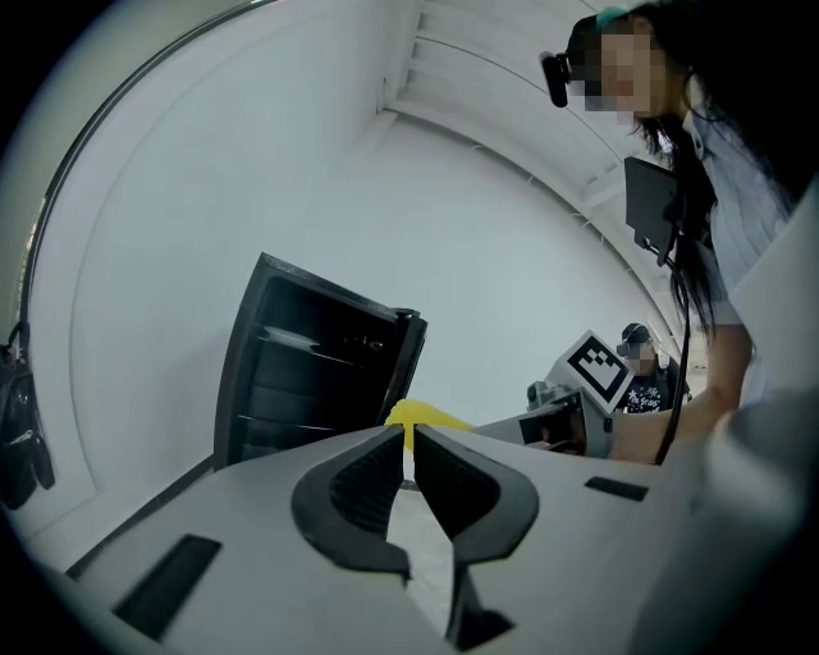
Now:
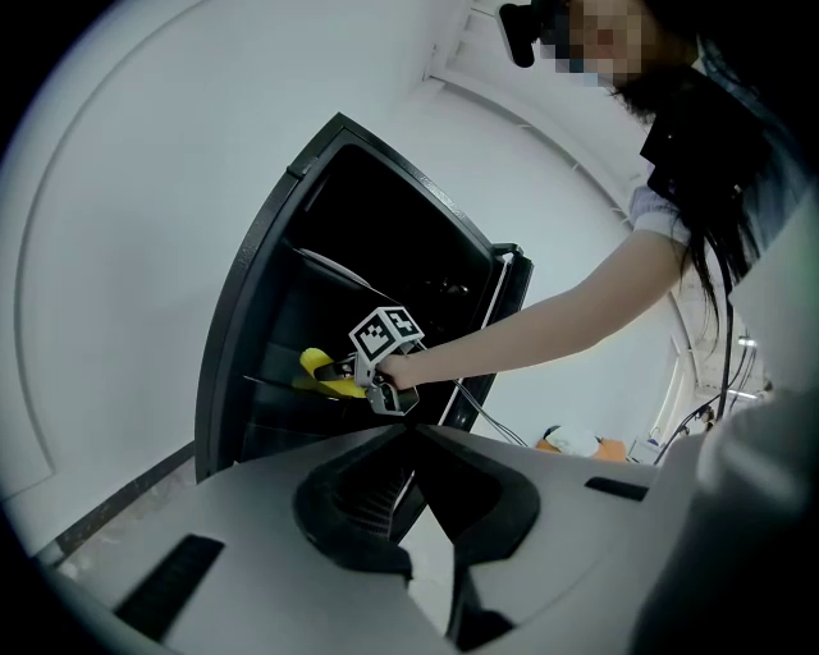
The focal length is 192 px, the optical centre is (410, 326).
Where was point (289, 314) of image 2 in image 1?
[267, 363]
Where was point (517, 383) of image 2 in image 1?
[478, 394]
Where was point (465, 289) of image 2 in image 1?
[380, 344]
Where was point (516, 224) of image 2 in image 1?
[466, 250]
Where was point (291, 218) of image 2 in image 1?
[249, 334]
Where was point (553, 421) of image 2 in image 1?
hidden
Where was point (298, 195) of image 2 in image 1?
[250, 320]
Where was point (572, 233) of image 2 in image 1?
[527, 247]
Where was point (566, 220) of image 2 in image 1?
[519, 236]
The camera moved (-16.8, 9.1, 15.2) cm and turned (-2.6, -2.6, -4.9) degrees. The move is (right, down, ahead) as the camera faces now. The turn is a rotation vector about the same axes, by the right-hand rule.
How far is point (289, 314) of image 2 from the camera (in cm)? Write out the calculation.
In image 1: (267, 363)
Lens distortion: too large to triangulate
Depth ≈ 45.0 cm
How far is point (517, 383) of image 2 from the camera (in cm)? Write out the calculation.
In image 1: (478, 394)
Lens distortion: too large to triangulate
Depth ≈ 101.5 cm
